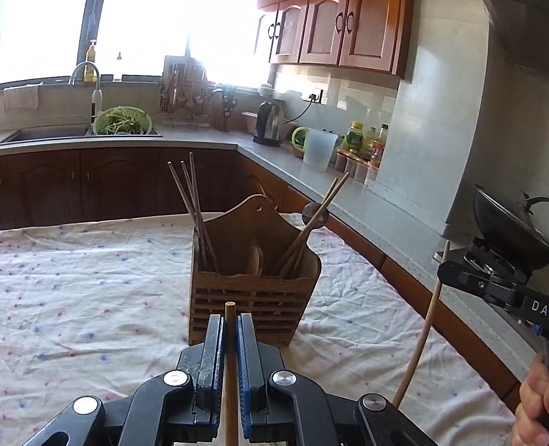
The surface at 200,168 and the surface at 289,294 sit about 1.09 meters from each other.
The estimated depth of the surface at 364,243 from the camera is 0.74 meters.
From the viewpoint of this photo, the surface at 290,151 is 1.45 meters away.
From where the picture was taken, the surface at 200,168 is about 1.31 meters away.
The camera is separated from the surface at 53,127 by 1.22 meters.
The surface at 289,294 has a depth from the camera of 0.34 meters.
